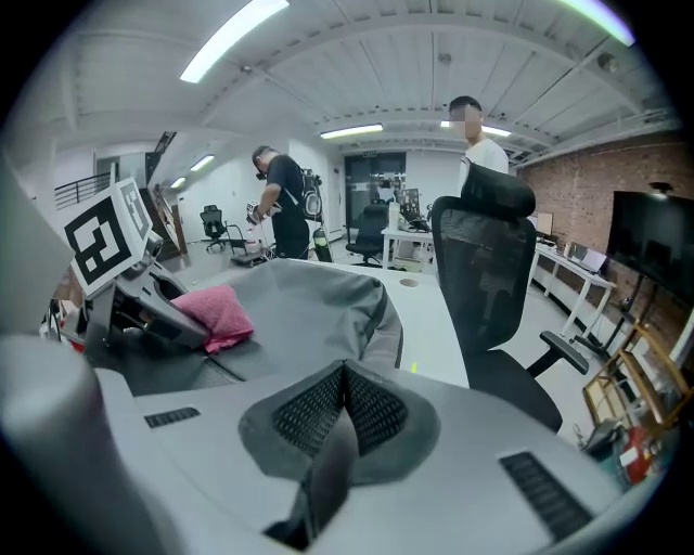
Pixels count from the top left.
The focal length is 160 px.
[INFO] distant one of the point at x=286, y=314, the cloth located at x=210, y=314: The point at x=286, y=314
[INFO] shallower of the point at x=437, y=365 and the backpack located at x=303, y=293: The point at x=437, y=365
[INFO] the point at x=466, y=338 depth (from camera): 19 in
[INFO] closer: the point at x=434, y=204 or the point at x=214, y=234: The point at x=434, y=204
